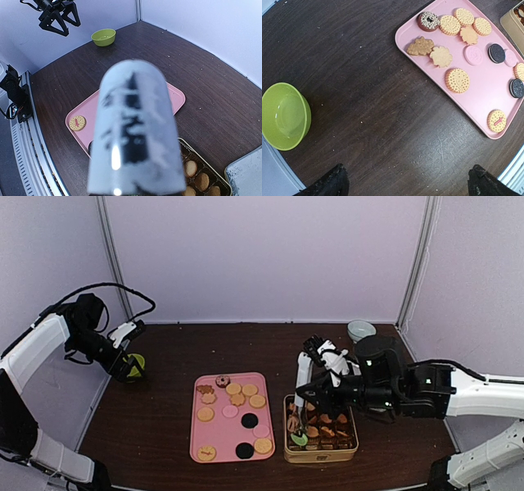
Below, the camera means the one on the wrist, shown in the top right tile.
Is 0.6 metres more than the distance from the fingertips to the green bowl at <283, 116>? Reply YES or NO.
YES
